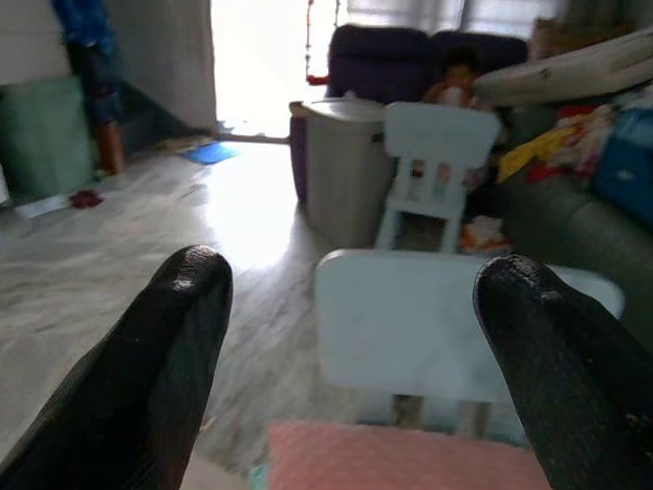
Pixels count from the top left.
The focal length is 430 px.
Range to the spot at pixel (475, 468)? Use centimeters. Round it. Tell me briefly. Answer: The camera is 48 centimetres from the spot at pixel (475, 468).
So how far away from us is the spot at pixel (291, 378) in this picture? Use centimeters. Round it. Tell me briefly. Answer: 114 centimetres.
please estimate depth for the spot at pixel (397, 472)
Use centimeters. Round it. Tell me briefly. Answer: About 46 centimetres from the camera.
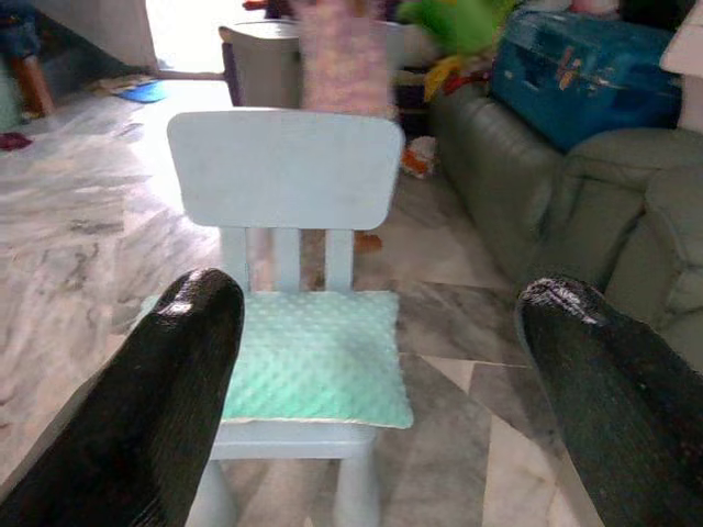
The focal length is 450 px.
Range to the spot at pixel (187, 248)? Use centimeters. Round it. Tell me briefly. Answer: The camera is 144 centimetres from the spot at pixel (187, 248).
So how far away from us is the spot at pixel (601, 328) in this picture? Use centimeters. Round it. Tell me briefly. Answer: 8 centimetres.
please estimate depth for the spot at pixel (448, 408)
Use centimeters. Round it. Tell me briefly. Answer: About 102 centimetres from the camera.
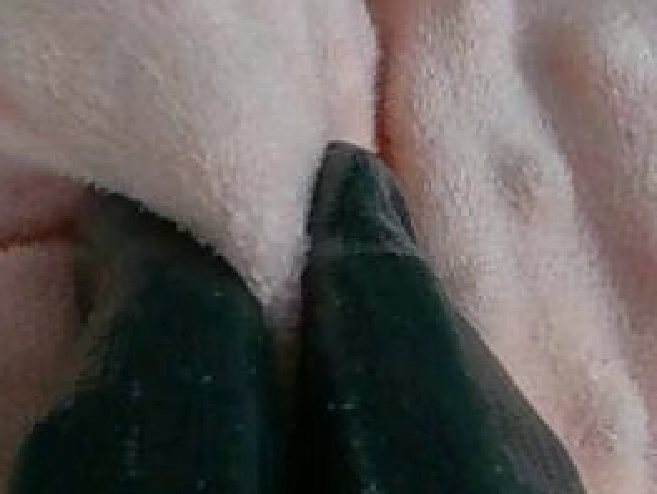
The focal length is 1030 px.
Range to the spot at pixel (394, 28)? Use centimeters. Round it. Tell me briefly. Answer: The camera is 11 centimetres from the spot at pixel (394, 28).
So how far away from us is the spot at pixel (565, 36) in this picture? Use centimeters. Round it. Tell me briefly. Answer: 12 centimetres.
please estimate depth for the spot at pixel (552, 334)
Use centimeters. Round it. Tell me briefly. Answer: About 10 centimetres from the camera.
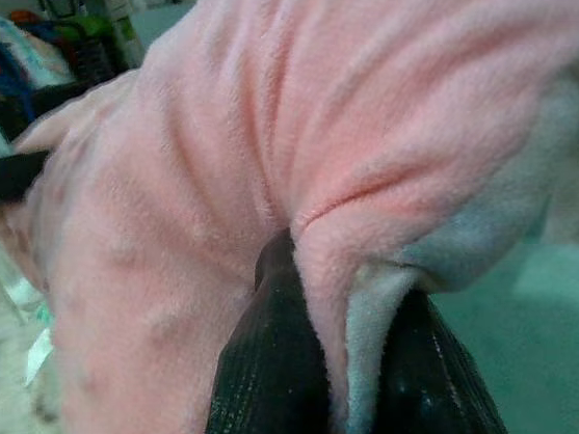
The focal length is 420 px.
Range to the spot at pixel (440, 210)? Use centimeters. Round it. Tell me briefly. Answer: The camera is 6 centimetres from the spot at pixel (440, 210).
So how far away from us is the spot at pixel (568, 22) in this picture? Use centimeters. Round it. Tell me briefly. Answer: 6 centimetres.
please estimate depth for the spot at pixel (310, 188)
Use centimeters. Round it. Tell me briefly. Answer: About 8 centimetres from the camera.
